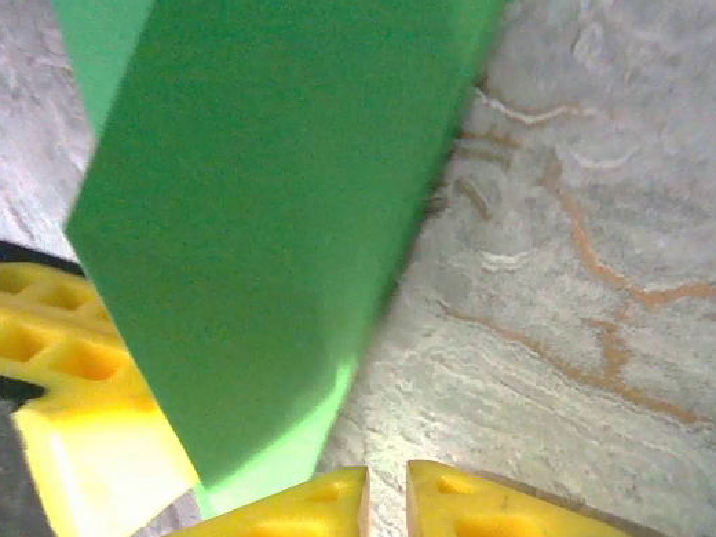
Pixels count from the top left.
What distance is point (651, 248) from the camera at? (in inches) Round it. Approximately 3 in.
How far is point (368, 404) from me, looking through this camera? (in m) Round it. Approximately 0.12 m.
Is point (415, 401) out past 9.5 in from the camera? Nope.
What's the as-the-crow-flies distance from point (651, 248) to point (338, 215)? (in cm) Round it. Approximately 5 cm.
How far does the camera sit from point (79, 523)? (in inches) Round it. Approximately 4 in.
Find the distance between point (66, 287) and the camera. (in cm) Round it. Approximately 12 cm.
